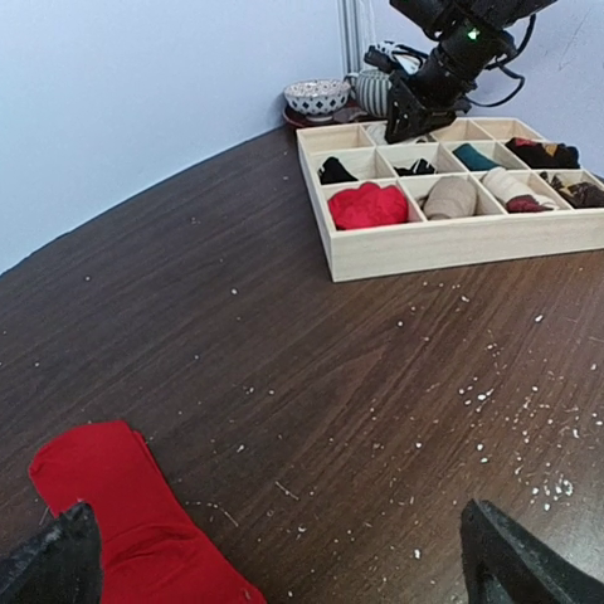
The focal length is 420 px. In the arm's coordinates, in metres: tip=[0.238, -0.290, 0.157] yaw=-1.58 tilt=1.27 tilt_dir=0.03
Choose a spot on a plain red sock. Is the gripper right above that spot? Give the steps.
Plain red sock: pixel (127, 516)
Spot straight below the gripper: below the image
Gap right in the image ~ -0.113 m
Gap up in the image ~ 0.051 m
Image right, in the arm's axes = (cos(yaw), sin(yaw)) = (cos(-1.58), sin(-1.58)) = (-0.009, -1.000)
Image up, in the arm's axes = (-sin(yaw), cos(yaw)) = (1.000, -0.009)
Move = gap right * image right + gap up * image up = -0.113 * (-0.009, -1.000) + 0.051 * (1.000, -0.009) = (0.052, 0.113) m
Goal = tip + move = (0.238, -0.290) + (0.052, 0.113) = (0.290, -0.177) m
Distance to move = sqrt(0.052**2 + 0.113**2) = 0.124 m
Lined up (within 0.02 m)? 0.124 >= 0.02, so no
